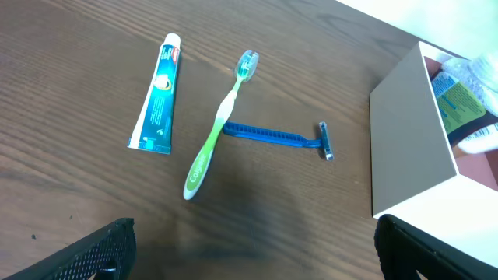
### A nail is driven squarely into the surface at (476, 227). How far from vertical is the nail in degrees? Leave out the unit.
89

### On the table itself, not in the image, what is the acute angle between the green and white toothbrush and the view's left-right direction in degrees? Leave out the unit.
73

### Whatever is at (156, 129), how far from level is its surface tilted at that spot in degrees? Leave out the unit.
13

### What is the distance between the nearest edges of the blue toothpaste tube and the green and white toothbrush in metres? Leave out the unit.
0.023

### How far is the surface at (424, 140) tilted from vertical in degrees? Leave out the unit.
4

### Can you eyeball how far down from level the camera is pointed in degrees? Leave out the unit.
53

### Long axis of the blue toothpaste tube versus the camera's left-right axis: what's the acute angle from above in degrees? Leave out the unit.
85

